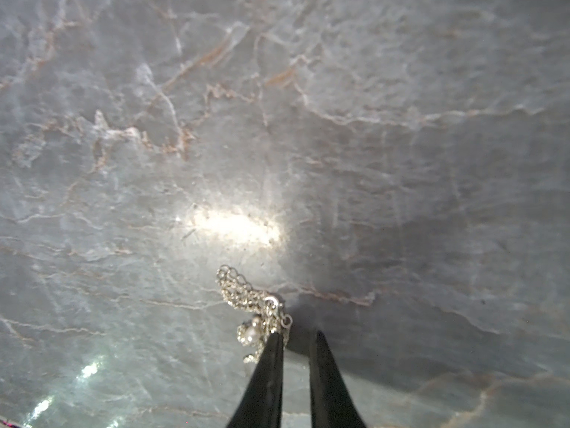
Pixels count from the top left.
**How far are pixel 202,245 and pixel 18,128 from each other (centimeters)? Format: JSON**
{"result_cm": 8.6}

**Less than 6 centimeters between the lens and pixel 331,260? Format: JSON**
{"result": false}

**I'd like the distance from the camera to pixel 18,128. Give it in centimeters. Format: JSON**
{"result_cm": 10.2}

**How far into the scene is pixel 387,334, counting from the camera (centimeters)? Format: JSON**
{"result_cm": 8.9}

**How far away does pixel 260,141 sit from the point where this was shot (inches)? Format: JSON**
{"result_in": 3.1}

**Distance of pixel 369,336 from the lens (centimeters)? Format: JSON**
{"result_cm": 9.1}

